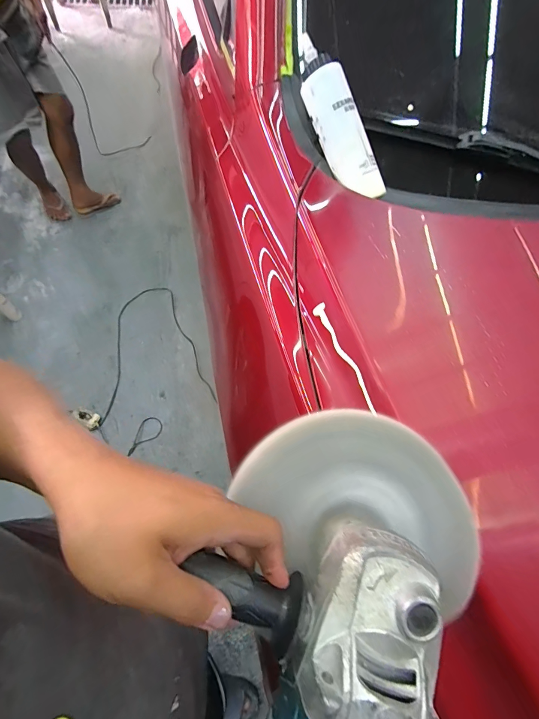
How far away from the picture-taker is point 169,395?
56.02 inches

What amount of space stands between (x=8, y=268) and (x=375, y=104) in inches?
73.93

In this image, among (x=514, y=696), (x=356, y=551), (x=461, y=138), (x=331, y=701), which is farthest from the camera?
(x=514, y=696)

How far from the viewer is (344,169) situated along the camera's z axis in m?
0.44

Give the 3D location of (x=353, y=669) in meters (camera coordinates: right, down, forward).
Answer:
(0.050, 0.184, 0.195)

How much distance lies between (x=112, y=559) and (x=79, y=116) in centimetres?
230.7

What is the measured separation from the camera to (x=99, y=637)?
23.5 centimetres

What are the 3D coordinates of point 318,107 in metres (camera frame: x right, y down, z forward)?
(0.061, -0.314, 0.412)

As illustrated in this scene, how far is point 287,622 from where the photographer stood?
21.0 cm

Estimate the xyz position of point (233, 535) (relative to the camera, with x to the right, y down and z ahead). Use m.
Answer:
(-0.022, 0.109, 0.204)

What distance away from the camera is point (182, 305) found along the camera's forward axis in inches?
64.05

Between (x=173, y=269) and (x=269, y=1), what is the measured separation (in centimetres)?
129.7

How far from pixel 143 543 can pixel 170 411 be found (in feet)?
4.16

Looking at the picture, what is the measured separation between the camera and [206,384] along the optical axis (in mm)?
1430

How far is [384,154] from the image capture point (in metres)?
0.48

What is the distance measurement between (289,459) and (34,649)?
0.21 metres

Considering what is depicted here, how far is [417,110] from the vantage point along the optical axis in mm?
475

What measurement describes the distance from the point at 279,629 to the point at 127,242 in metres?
1.87

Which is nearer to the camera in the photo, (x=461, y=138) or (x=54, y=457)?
(x=54, y=457)

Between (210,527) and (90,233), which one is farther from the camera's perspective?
(90,233)

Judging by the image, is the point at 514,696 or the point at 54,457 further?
the point at 514,696

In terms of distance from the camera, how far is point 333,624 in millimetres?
209

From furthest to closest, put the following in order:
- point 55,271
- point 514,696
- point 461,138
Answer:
point 55,271, point 514,696, point 461,138
